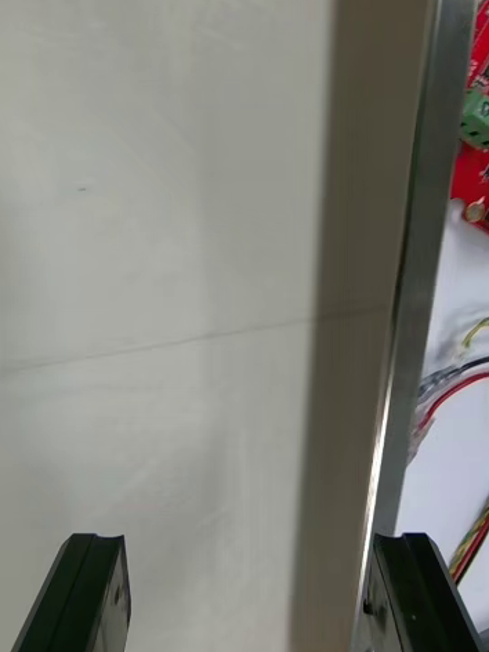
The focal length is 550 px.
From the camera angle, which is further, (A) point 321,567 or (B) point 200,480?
(A) point 321,567

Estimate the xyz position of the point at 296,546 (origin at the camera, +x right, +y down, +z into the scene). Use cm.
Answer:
(1.9, 8.1, 20.8)

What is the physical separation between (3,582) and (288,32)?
0.561ft

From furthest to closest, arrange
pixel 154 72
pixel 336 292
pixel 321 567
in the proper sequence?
pixel 321 567 > pixel 336 292 > pixel 154 72

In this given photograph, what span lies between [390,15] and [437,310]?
9.4 cm

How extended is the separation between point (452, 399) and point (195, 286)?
4.44 inches

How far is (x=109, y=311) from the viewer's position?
0.143 metres

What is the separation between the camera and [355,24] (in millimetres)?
135

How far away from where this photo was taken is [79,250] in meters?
0.133

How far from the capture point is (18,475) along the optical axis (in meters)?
0.151

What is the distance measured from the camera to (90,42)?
11.6cm

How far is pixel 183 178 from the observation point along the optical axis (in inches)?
5.34

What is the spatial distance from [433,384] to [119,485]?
113 millimetres

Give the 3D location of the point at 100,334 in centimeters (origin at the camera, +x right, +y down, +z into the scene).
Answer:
(-3.8, 0.2, 14.4)

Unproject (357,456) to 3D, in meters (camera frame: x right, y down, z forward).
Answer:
(0.041, 0.047, 0.200)

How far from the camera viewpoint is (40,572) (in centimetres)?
16.6

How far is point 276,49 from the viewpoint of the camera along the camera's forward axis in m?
0.131

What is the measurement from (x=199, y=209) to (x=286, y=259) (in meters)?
0.030

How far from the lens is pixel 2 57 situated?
0.361 ft

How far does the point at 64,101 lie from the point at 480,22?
0.112m

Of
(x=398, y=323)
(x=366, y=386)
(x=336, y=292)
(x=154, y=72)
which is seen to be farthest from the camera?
(x=366, y=386)

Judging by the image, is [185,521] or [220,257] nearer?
[220,257]

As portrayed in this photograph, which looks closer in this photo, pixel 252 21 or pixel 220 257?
pixel 252 21
